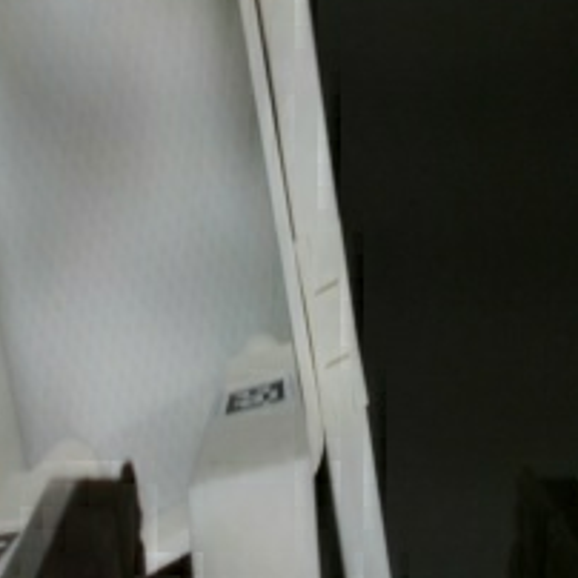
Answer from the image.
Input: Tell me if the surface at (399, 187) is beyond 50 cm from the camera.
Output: nope
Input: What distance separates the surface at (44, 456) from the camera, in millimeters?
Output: Around 226 mm.
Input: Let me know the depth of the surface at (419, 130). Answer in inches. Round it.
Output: Looks like 9 in.
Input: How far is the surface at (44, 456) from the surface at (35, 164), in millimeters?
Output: It's about 80 mm.
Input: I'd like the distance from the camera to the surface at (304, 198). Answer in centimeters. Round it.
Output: It's roughly 20 cm from the lens.
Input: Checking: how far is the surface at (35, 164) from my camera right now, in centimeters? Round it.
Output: I'd estimate 22 cm.
